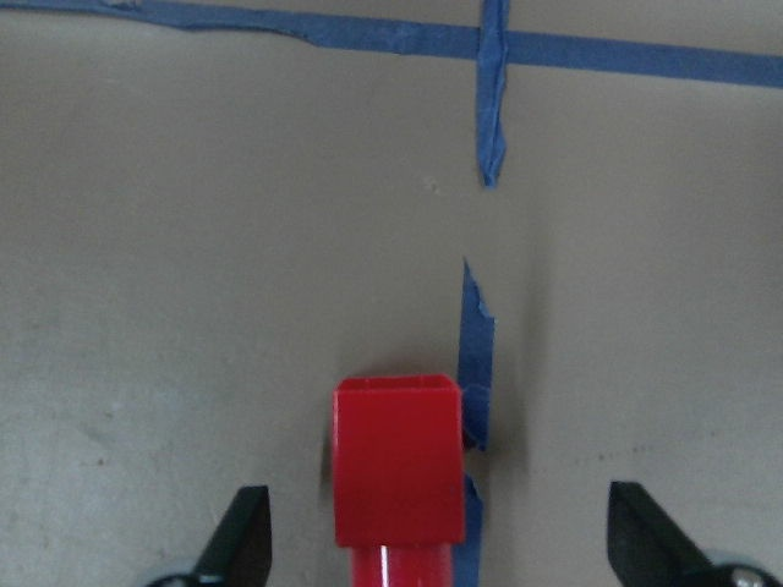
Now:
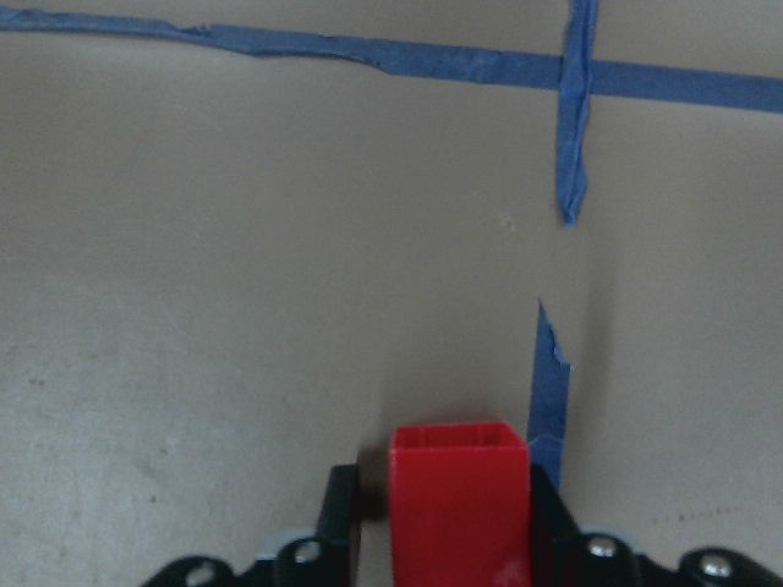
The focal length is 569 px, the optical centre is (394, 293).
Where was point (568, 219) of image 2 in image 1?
[488, 182]
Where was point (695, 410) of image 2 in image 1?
[610, 356]
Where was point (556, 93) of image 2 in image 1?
[474, 63]
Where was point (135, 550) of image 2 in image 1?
[84, 512]
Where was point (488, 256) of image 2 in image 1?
[415, 218]
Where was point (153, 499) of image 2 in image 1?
[100, 462]
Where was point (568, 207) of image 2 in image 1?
[488, 170]
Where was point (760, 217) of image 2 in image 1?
[666, 175]
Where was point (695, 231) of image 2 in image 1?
[607, 190]
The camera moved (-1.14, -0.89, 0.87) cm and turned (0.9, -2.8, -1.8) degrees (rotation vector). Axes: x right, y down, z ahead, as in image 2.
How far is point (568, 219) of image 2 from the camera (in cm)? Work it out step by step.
Same point in image 1: (488, 182)
Lens distortion: small
Without the rotation = (488, 182) rotated by (-0.9, 2.8, 1.8) degrees = (520, 194)
Disparity in x = 520 - 568 = -48 px
Pixels from centre = 520 - 394 = 126 px
Depth = (focal length * move right - pixels from centre * move ahead) / disparity = (569 * (-1.14) - 126 * 0.87) / (-48) = (-648.66 - 109.62) / (-48) = -758.28 / (-48) = 15.8 cm
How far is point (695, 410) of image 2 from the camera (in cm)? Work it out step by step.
Same point in image 1: (610, 356)
Lens distortion: small
Without the rotation = (610, 356) rotated by (-0.9, 2.8, 1.8) degrees = (641, 374)
Disparity in x = 641 - 695 = -54 px
Pixels from centre = 641 - 394 = 247 px
Depth = (focal length * move right - pixels from centre * move ahead) / disparity = (569 * (-1.14) - 247 * 0.87) / (-54) = (-648.66 - 214.89) / (-54) = -863.55 / (-54) = 16.0 cm
